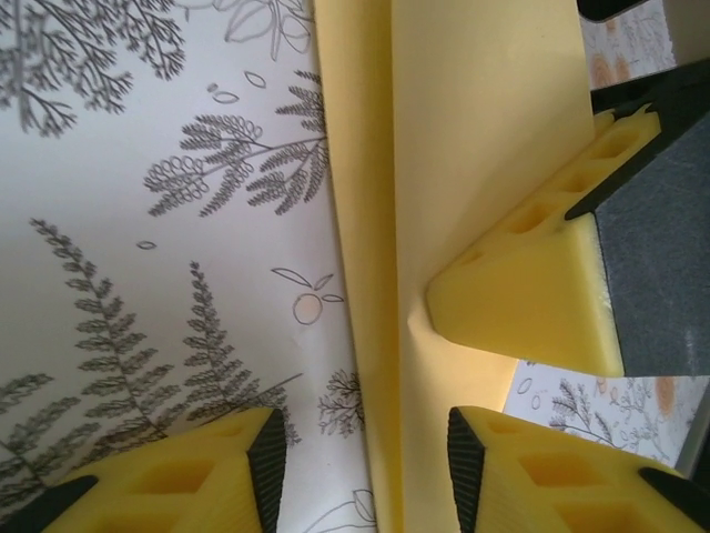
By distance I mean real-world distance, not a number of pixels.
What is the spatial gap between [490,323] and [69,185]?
0.289 feet

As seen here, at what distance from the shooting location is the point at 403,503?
11.7 centimetres

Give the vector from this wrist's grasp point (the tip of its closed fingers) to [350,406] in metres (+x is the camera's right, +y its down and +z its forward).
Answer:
(-0.004, 0.003, 0.023)

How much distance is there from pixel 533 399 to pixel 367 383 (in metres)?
0.09

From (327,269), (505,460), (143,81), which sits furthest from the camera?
(327,269)

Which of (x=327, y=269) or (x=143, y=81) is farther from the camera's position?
(x=327, y=269)

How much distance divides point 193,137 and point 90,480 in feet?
0.22

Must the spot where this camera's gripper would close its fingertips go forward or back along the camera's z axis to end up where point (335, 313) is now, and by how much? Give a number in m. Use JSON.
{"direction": "forward", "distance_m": 0.023}

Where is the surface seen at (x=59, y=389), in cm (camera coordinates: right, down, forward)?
(-5.3, 2.1, 7.5)

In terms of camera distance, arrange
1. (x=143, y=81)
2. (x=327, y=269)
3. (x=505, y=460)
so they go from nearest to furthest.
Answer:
(x=505, y=460) < (x=143, y=81) < (x=327, y=269)

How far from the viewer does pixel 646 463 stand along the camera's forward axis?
64 mm

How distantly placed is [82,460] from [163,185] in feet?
0.18

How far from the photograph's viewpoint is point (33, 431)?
7.3 cm

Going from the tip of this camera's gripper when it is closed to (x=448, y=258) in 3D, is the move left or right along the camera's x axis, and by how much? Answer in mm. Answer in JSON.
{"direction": "right", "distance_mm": 20}

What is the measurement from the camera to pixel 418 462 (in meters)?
0.11

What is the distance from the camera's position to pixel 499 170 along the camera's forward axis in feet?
0.34

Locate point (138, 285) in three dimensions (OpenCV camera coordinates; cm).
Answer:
(-4.4, 0.4, 8.5)

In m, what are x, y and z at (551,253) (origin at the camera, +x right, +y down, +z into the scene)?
(0.036, -0.003, 0.081)

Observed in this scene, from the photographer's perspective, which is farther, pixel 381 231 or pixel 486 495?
pixel 381 231

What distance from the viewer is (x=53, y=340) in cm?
7.5

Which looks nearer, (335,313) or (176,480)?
(176,480)

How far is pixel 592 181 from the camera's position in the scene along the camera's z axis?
0.283ft

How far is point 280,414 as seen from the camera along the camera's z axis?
8.9cm

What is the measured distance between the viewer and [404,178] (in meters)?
0.10

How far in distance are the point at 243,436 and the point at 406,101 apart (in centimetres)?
8.1

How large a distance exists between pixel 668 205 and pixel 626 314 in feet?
0.07

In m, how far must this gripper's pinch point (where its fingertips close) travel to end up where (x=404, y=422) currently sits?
0.02
